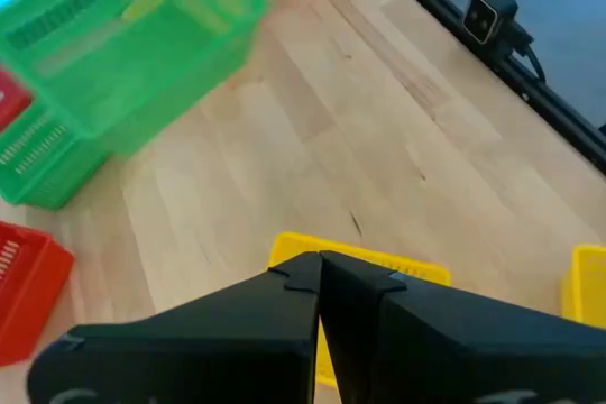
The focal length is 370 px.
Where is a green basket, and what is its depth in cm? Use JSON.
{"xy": [47, 172], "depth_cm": 45.9}
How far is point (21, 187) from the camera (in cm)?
48.9
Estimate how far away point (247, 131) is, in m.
0.47
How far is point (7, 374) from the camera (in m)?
0.41
